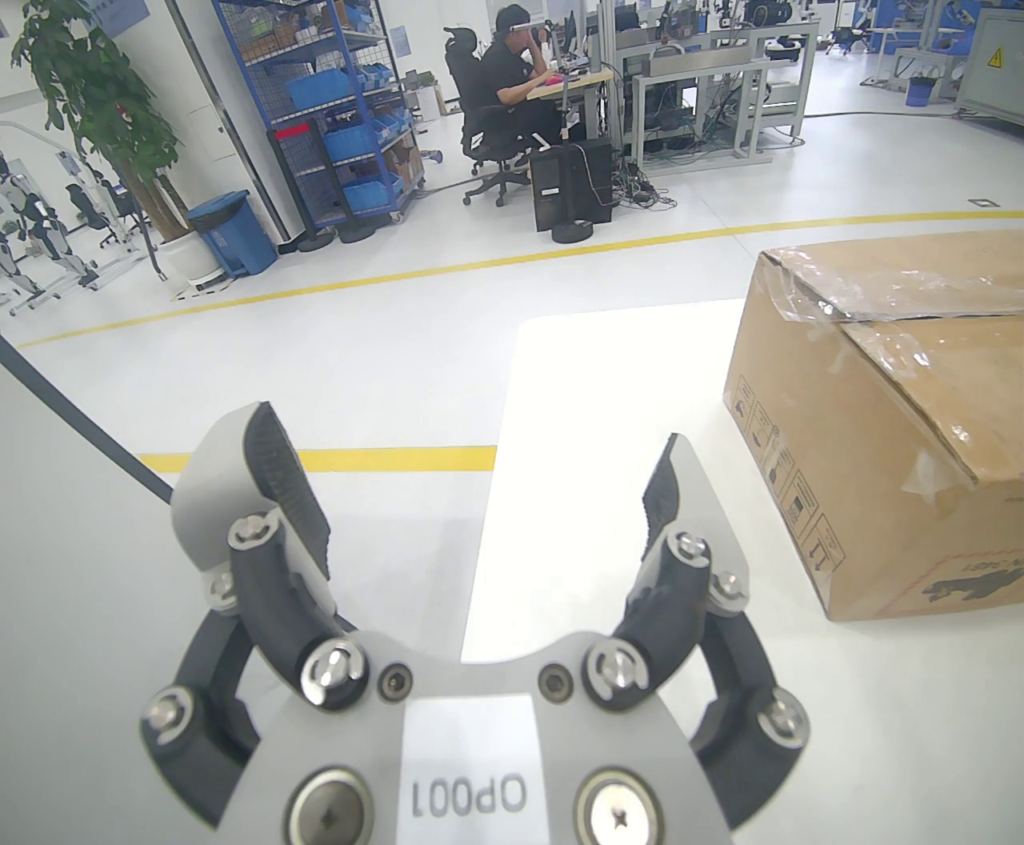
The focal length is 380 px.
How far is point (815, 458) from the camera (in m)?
0.253
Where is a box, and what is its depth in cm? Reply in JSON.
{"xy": [876, 382], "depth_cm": 19.3}
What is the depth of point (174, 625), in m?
0.316
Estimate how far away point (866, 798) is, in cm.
18.2
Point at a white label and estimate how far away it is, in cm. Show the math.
Pixel: (470, 755)
Opposite edges: (401, 769), (542, 769)
Apparent span = 542 - 401 = 141 px
Physical span ~ 2.0 cm
Depth = focal length * physical span / apparent span = 380 * 2.0 / 141 = 5.4 cm
